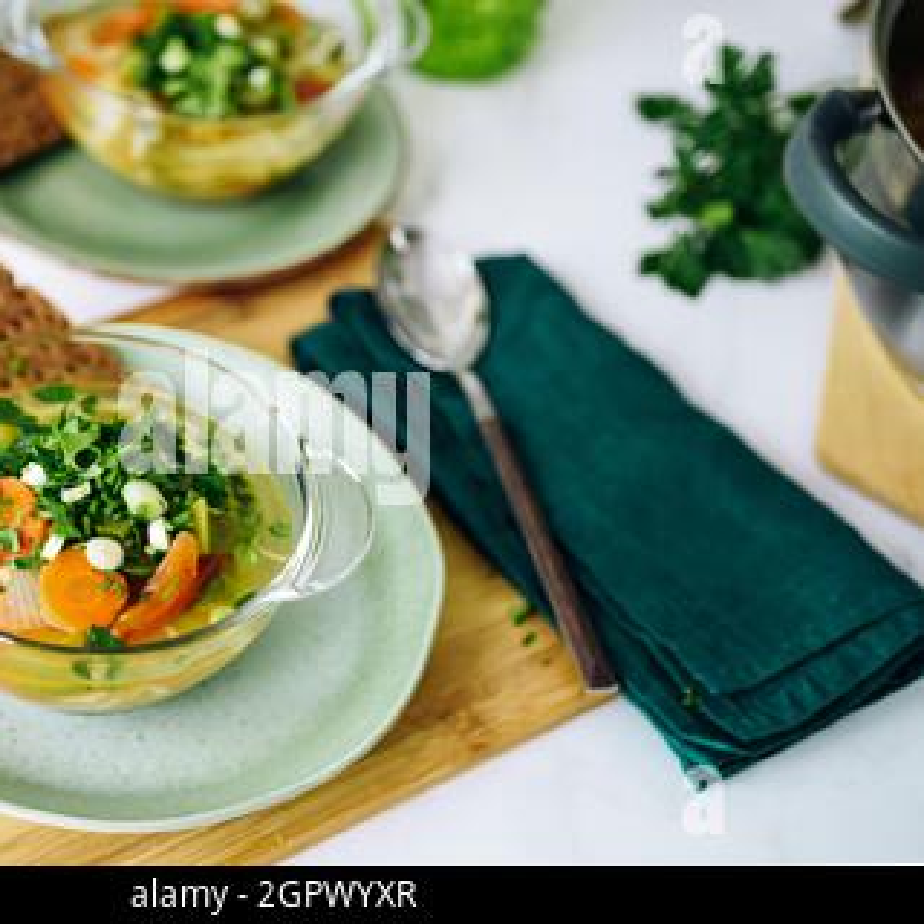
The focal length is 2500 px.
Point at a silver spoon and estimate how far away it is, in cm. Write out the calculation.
Position in the image: (454, 347)
Edge pixels: (397, 226), (604, 688)
Size in pixels = √((604 - 397)² + (688 - 226)²) = 506 px
Real size ≈ 21.3 cm
Distance = focal length × real size / size in pixels = 2500 × 21.3 / 506 = 105.2 cm
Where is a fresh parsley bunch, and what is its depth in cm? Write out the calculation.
Position in the image: (729, 180)
Edge pixels: (726, 275), (734, 47)
Size in pixels = √((734 - 726)² + (275 - 47)²) = 228 px
Real size ≈ 10.1 cm
Distance = focal length × real size / size in pixels = 2500 × 10.1 / 228 = 110.7 cm
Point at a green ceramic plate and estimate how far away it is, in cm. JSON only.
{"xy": [145, 749], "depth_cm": 88.4}
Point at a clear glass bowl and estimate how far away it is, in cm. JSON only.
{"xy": [99, 671], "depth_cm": 83.9}
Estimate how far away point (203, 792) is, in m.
0.868
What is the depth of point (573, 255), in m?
1.113
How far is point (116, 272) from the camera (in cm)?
105.0
